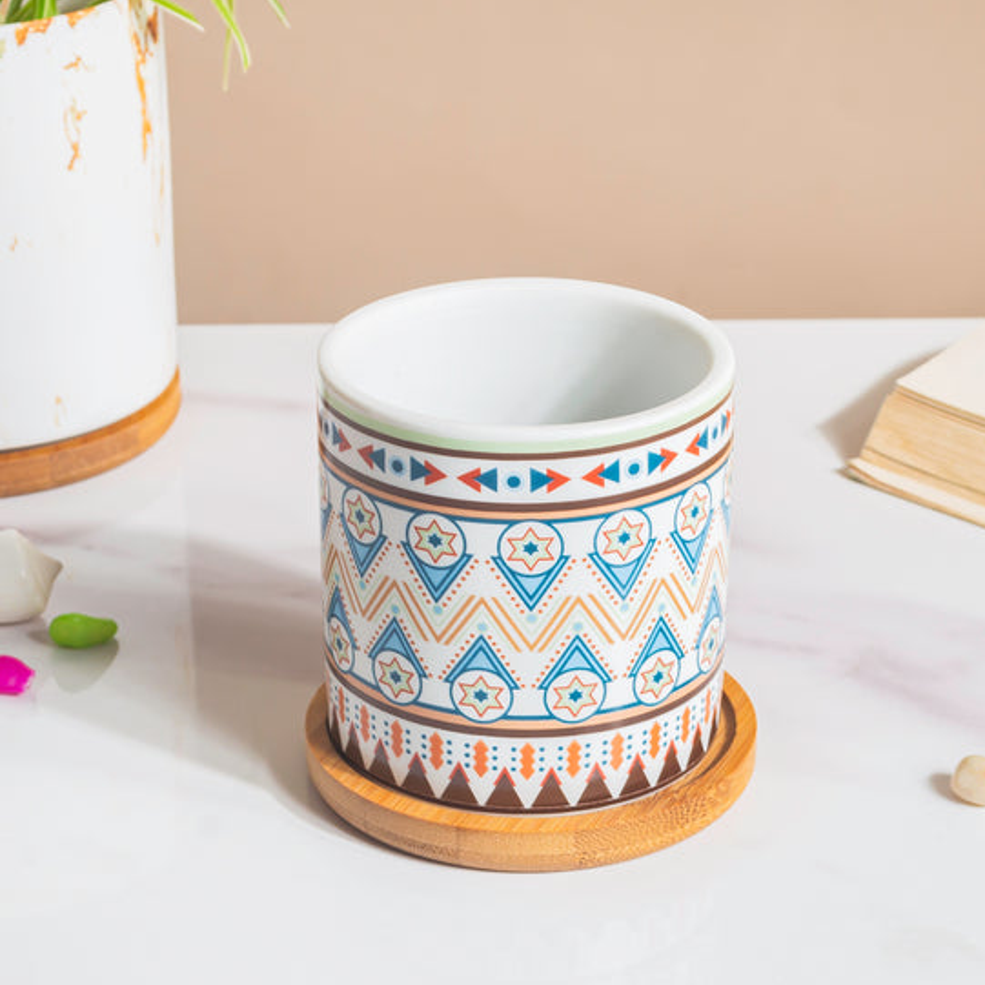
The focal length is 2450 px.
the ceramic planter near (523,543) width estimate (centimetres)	7.2
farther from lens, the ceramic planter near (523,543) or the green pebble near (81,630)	green pebble
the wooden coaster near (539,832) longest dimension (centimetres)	7.4
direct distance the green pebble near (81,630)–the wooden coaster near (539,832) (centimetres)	12.8
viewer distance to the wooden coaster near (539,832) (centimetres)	44.5
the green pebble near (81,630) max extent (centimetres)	1.4
